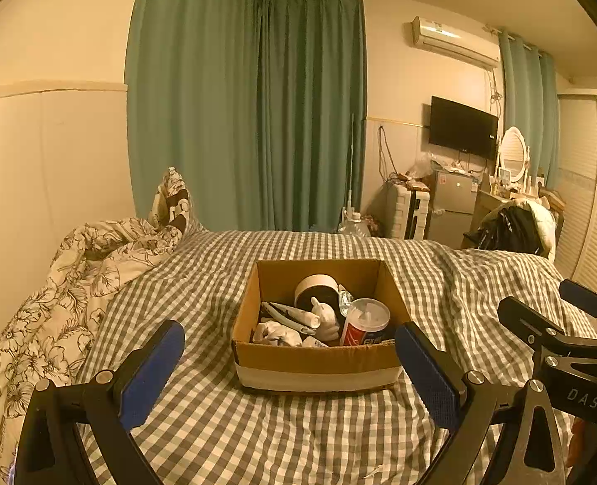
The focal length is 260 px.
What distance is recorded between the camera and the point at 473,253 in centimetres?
58.1

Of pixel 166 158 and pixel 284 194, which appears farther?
pixel 284 194

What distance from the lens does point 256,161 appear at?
218.0 centimetres

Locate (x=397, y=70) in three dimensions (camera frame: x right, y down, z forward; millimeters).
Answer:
(890, -1529, 1766)

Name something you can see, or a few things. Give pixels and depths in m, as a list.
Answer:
- cup (368,319): 0.327 m
- white roll (316,288): 0.409 m
- cardboard box (316,356): 0.264 m

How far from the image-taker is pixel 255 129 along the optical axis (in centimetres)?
206.7

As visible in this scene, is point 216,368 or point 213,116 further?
point 213,116

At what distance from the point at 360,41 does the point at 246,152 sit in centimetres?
147.6

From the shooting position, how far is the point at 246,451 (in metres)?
0.191

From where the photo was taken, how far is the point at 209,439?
18.3 centimetres

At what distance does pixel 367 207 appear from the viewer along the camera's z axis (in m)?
2.282

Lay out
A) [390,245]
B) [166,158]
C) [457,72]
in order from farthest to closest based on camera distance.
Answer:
[457,72] > [166,158] > [390,245]

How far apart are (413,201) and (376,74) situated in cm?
119.1

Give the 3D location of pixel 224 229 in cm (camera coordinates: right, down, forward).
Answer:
(-46.9, -8.7, 157.0)

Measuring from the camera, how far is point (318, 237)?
0.715 metres

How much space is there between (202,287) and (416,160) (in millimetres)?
2136

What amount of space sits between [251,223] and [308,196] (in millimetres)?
600

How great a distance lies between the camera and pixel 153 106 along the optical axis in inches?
30.71
